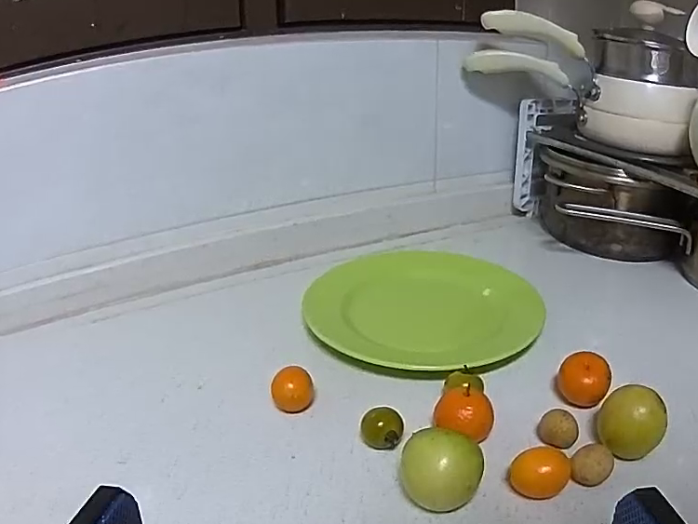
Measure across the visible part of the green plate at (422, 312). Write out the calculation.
Real size ≈ 21.9 cm
Opposite edges: (302, 305), (544, 317)
Size in pixels = √((544 - 302)² + (317 - 305)²) = 242 px
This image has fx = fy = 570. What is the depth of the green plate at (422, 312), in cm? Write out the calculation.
Depth = focal length × real size / size in pixels = 570 × 21.9 / 242 = 51.6 cm
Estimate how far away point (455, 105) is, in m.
0.682
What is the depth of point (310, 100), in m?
0.589
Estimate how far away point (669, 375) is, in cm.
44.8
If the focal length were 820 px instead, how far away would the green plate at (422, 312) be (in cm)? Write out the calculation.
Depth = focal length × real size / size in pixels = 820 × 21.9 / 242 = 74.2 cm
